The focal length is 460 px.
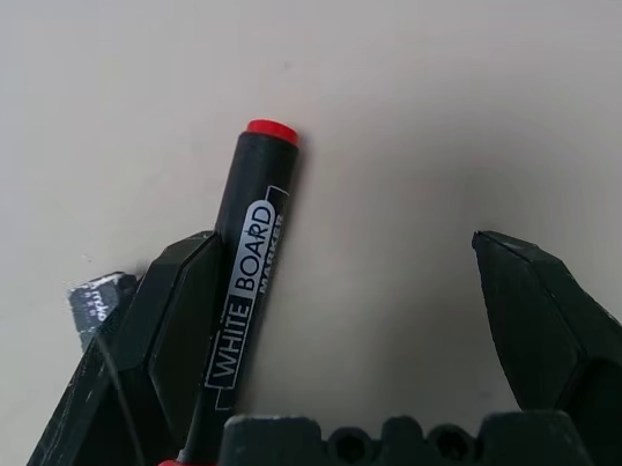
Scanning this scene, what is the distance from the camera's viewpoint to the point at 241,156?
12.6 centimetres

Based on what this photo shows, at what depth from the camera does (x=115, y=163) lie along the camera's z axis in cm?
14.0

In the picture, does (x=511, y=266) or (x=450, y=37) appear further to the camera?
(x=450, y=37)

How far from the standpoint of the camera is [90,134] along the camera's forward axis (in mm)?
142

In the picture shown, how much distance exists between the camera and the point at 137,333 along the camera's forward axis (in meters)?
0.080

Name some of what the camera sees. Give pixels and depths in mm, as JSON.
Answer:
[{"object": "marker", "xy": [250, 264], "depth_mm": 124}]

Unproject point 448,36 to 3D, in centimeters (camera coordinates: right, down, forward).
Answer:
(4.4, -6.4, 14.5)

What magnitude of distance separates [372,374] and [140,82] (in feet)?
0.375

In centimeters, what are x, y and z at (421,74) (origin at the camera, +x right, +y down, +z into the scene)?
(3.5, -5.0, 14.3)

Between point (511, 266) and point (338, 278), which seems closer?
point (511, 266)

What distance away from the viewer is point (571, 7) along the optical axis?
5.74 inches

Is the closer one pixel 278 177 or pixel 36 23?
pixel 278 177

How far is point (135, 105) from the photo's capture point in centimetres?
14.3

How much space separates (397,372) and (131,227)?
0.290 ft

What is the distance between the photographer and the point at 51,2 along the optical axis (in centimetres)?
15.0

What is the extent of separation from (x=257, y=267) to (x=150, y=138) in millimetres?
55

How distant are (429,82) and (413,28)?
20mm

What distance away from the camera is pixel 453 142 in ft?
0.455
